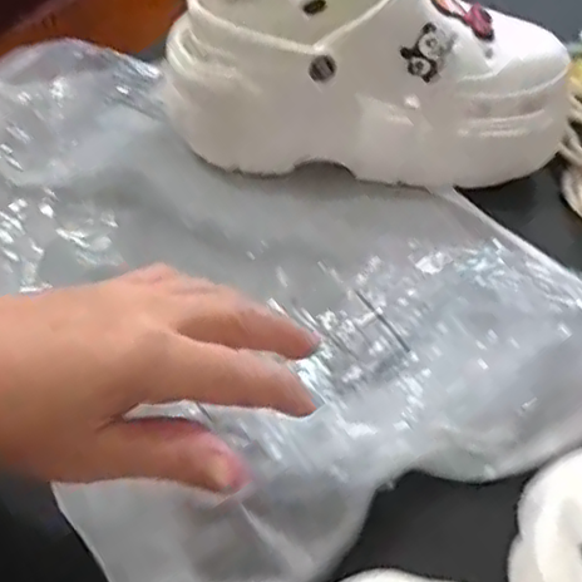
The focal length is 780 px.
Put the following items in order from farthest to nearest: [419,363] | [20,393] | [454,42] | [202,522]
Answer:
1. [454,42]
2. [419,363]
3. [202,522]
4. [20,393]

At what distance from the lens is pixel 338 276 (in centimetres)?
43.2

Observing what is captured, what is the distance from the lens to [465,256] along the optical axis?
429 mm

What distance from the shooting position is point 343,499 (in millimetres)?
364

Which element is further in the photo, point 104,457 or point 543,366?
point 543,366

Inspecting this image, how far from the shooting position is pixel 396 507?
0.368m

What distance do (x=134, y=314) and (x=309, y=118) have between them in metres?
0.254

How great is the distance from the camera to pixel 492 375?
386mm

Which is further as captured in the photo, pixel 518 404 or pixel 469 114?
pixel 469 114

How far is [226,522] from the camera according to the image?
1.153 ft

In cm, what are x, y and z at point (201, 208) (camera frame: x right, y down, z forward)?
(-5.4, -5.0, 46.9)

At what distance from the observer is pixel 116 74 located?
0.476 m

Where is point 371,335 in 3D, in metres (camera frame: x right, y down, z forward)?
(0.041, 0.022, 0.403)

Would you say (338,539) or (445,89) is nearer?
(338,539)

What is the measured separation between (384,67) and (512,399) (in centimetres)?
20.1

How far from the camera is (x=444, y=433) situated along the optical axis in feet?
1.237

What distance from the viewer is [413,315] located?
1.332 feet

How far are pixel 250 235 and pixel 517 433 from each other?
0.185 m

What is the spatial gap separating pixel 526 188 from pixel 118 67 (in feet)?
0.906

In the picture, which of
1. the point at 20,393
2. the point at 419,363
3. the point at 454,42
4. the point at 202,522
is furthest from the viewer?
the point at 454,42

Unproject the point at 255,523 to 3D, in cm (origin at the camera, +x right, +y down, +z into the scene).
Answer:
(-1.6, 10.1, 35.2)

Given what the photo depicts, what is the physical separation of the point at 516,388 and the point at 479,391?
17mm

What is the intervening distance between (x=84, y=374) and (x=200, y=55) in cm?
26.5
